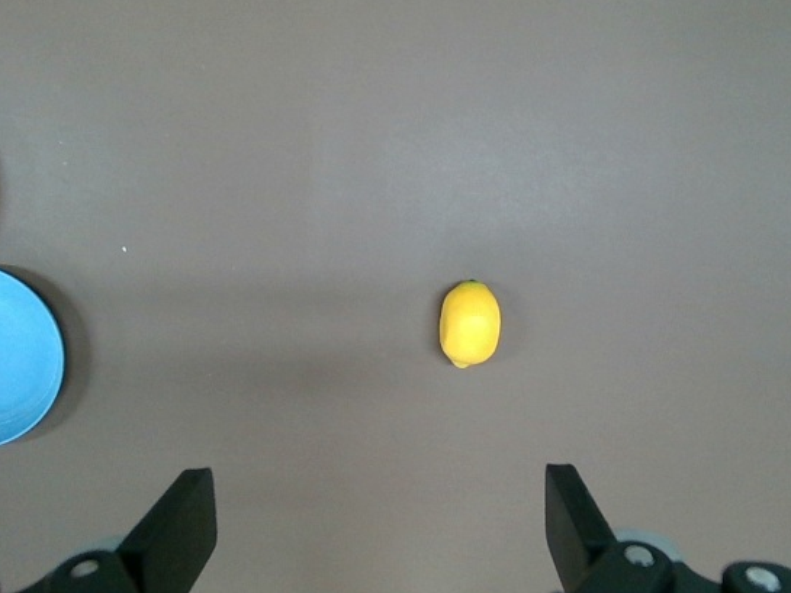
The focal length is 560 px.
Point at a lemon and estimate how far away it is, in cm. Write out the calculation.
Location: (469, 316)
Edge pixels: (470, 280), (470, 364)
Size in the image = 364 - 280 = 84 px
Real size: about 8.6 cm
Depth = focal length * real size / size in the image = 560 * 8.6 / 84 = 57.3 cm
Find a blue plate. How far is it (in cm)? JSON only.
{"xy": [5, 338], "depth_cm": 59.6}
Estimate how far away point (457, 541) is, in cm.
64.1
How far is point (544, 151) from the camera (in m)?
0.60
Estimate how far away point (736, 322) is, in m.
0.63
